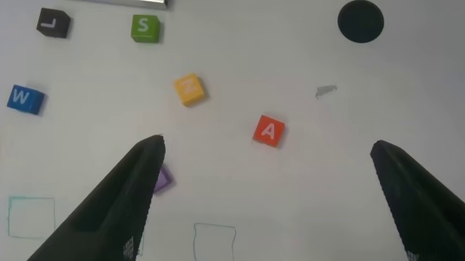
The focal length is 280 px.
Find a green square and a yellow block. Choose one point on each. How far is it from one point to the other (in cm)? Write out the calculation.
Green square: pixel (145, 31), depth ≈ 34.7 cm
Yellow block: pixel (189, 89), depth ≈ 34.0 cm
Gap in the image plane ≈ 9.4 cm
Depth gap = 34.7 - 34.0 = 0.7 cm
Total distance = √(gap in the image plane² + depth gap²) = √(9.4² + 0.7²) = 9.4 cm
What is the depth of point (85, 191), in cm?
34.6
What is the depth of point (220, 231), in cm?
34.0
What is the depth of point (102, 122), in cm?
35.4
